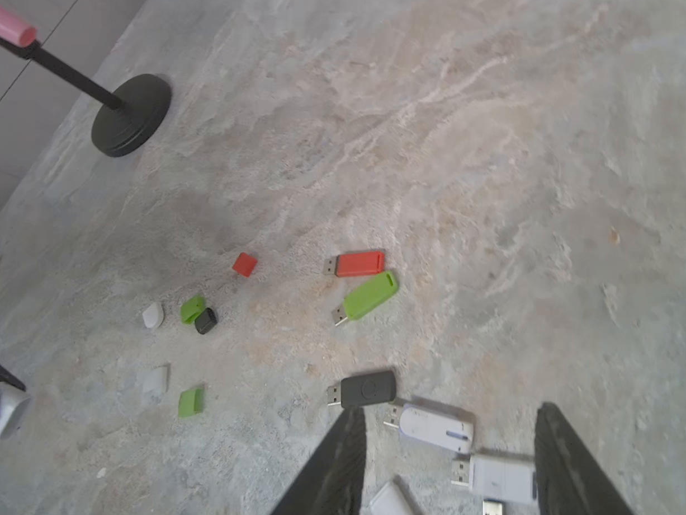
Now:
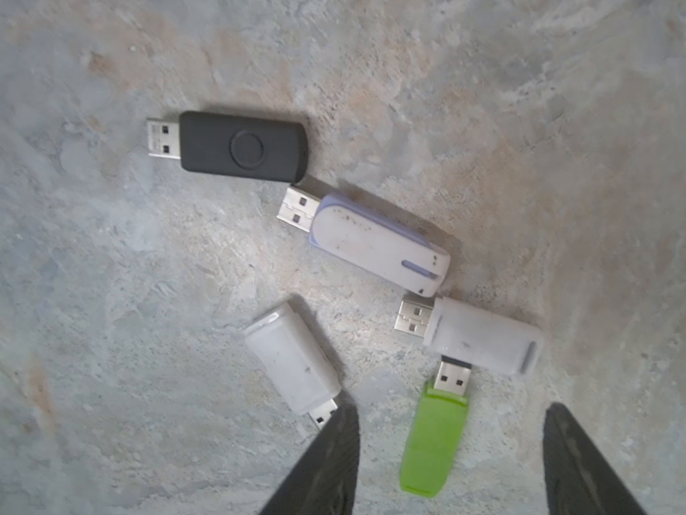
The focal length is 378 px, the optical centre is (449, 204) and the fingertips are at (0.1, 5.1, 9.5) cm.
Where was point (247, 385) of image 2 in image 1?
out of view
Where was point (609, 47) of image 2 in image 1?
[522, 292]
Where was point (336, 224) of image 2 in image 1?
[411, 418]
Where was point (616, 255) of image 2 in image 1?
[570, 401]
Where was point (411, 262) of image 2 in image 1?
[451, 431]
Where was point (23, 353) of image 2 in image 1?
out of view
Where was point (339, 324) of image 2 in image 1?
[422, 491]
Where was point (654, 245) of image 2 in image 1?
[590, 388]
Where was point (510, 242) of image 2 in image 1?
[506, 409]
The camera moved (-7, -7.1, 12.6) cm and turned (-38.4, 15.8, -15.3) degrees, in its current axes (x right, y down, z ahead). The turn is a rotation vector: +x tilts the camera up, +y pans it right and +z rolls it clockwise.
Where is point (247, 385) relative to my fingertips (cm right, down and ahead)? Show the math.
Same point in image 1: out of view, so can't triangulate
Estimated depth ≈ 15.0 cm
Right of the camera ≈ -8.0 cm
Down from the camera ≈ 6.7 cm
From the fingertips = (right, down, depth) - fingertips = (-8.0, 6.7, 15.0) - (0.1, 5.1, 9.5) = (-8.1, 1.6, 5.5) cm
Between the fingers? no
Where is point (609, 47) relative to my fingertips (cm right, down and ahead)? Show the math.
Same point in image 1: (522, 292)
Lens distortion: small
Corrected for the turn = (522, 292) rotated by (38.4, -15.8, 15.3) degrees = (425, 30)
Shift in x = 425 - 609 = -184 px
Pixels from centre = 425 - 449 = -24 px
Depth = (focal length × move right - pixels from centre × move ahead) / shift = (378 × (-7) - (-24) × 12.6) / (-184) = (-2646 - (-302.4)) / (-184) = -2343.6 / (-184) = 12.7 cm
Right of the camera ≈ 5.5 cm
Down from the camera ≈ -5.0 cm
From the fingertips = (right, down, depth) - fingertips = (5.5, -5.0, 12.7) - (0.1, 5.1, 9.5) = (5.4, -10.1, 3.2) cm
Between the fingers? no
